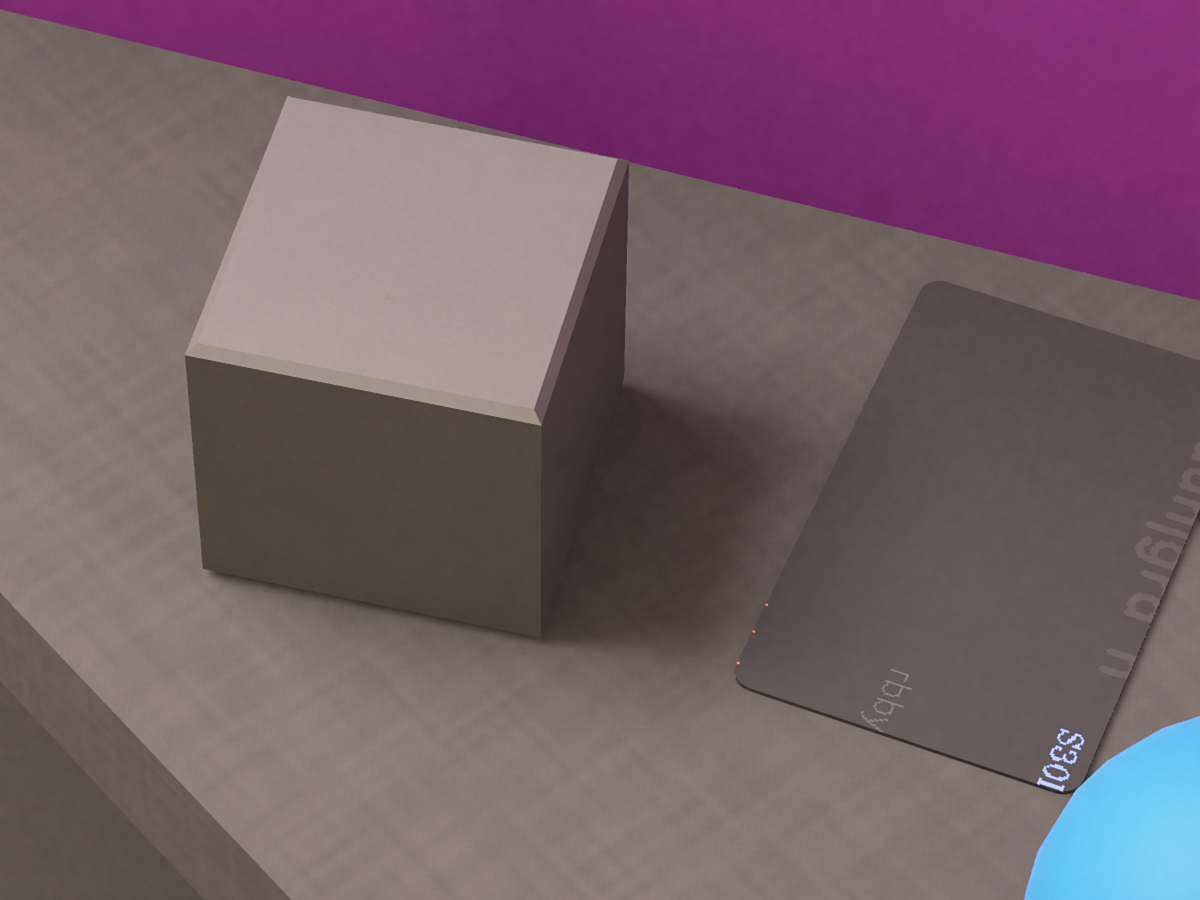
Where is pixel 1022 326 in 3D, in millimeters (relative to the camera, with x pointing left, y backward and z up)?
(-66, -768, 19)

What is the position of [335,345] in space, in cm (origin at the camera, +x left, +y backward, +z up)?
(3.7, -69.6, 1.5)

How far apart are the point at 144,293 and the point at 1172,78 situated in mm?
164

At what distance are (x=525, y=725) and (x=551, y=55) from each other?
118mm

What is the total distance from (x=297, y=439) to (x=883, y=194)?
0.394 ft

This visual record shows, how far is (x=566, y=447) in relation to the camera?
71.6 cm

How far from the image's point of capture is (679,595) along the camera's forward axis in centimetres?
73.4

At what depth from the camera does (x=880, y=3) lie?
745mm

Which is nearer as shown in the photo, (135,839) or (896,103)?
(896,103)

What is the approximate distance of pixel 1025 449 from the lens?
75.2cm

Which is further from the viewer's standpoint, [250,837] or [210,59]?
[210,59]

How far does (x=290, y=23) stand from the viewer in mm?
790

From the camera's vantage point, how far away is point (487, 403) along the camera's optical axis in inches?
27.18

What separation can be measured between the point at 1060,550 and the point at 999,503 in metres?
0.013

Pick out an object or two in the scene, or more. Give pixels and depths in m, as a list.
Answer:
- card (990, 540): 0.741 m

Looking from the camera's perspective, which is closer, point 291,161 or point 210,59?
point 291,161

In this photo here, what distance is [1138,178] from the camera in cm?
75.6

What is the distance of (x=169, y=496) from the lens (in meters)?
0.745
